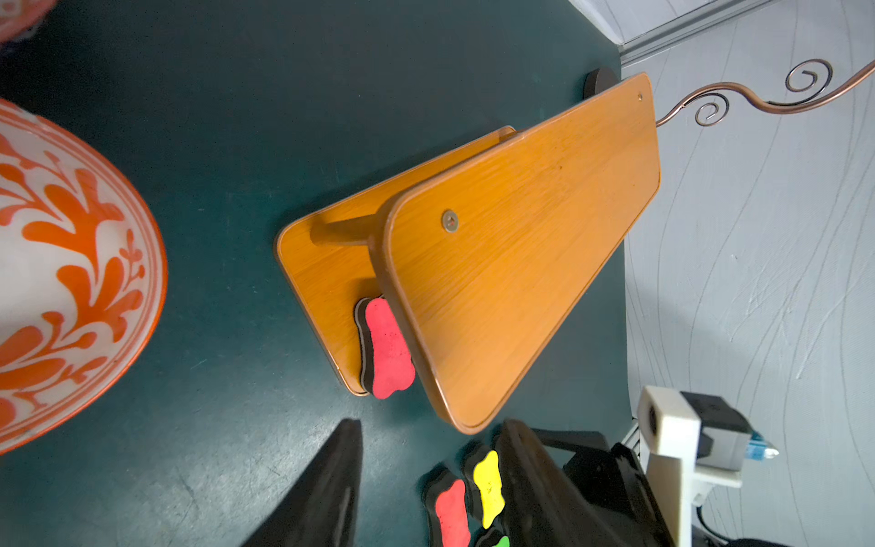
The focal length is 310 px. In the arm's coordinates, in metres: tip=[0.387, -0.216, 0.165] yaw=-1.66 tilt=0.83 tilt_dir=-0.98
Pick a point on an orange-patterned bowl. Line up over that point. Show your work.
Orange-patterned bowl: at (71, 283)
Spot straight below the gripper: (288, 346)
Error right in the image ≈ -0.096 m
Error up in the image ≈ 0.044 m
Image right, in the arm's axes = (cos(yaw), sin(yaw)) = (cos(-1.66), sin(-1.66)) = (-0.089, -0.996)
Image up, in the arm's axes = (-sin(yaw), cos(yaw)) = (0.996, -0.089)
Move = error right × image right + error up × image up = -0.096 × (-0.089, -0.996) + 0.044 × (0.996, -0.089) = (0.052, 0.092) m
Target = tip + move = (0.387, -0.216) + (0.052, 0.092) = (0.439, -0.124) m
Distance to move = √(0.052² + 0.092²) = 0.106 m
Lined up already (within 0.02 m)? 0.106 ≥ 0.02, so no
